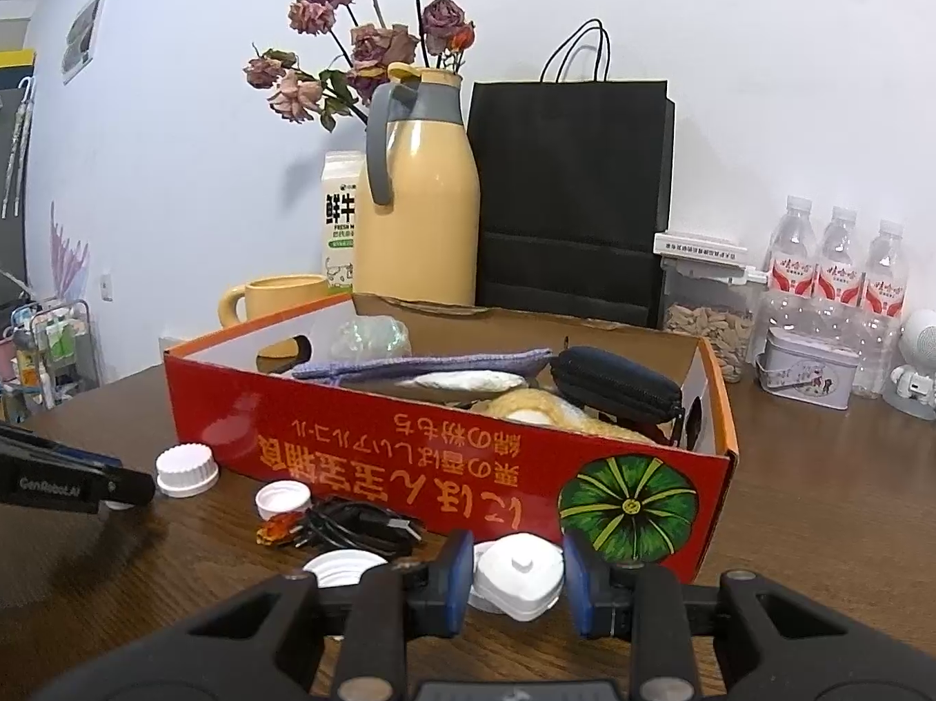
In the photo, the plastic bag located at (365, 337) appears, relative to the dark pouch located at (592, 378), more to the left.
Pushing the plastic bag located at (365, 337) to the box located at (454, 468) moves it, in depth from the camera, closer
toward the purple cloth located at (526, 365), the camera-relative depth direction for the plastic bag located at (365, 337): closer
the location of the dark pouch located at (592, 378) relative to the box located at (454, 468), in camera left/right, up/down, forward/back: 2.6 inches to the right, 1.7 inches up and 1.1 inches forward
